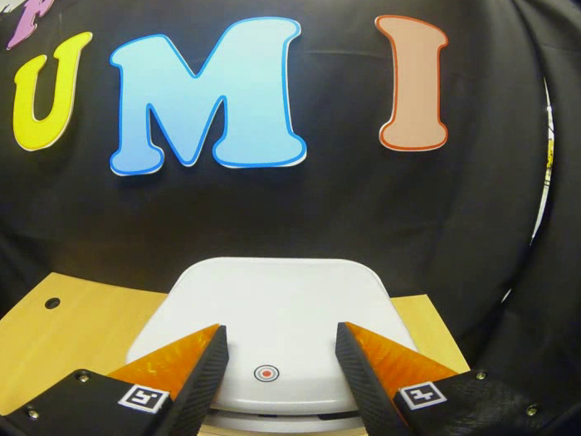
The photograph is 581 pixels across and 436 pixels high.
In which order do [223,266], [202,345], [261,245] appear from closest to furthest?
[202,345]
[223,266]
[261,245]

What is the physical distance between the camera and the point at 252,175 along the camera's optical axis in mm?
434

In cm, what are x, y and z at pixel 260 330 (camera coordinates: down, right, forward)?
(9.1, -2.1, 17.2)

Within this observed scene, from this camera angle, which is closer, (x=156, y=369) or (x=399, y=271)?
(x=156, y=369)

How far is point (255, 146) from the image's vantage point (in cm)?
40.2

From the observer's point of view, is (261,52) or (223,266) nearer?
(223,266)

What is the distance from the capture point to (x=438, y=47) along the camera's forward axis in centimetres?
33.6

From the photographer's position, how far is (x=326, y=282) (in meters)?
0.239

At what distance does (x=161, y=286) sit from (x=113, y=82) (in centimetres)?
52.5

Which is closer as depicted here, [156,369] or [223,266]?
[156,369]

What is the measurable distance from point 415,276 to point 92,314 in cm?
78.4

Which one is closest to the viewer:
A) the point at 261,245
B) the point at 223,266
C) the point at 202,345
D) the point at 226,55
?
the point at 202,345

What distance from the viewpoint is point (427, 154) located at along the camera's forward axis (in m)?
0.431

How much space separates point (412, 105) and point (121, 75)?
0.526 m

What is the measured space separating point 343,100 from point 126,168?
40.7 centimetres

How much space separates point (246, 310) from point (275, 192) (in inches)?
11.22

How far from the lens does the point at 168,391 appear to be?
0.237 feet

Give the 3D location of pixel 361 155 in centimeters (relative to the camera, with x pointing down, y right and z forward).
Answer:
(-11.9, 12.1, 42.7)

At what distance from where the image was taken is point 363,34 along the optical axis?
1.094ft

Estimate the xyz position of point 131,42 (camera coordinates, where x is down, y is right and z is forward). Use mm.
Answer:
(-370, -289, 318)

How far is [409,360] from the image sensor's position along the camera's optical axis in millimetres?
97

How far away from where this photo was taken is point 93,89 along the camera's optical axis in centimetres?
35.1

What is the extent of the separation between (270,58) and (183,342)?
426mm
